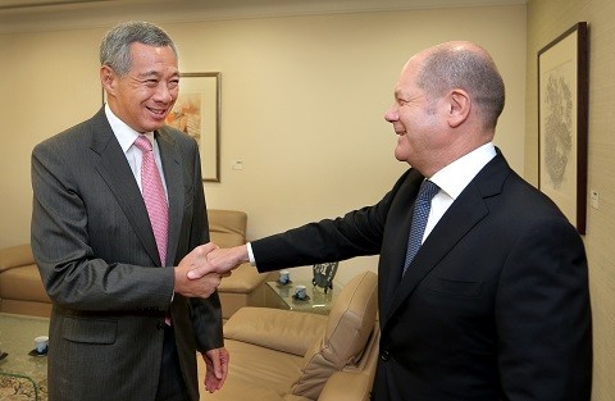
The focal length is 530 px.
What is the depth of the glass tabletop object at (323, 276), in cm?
399.2
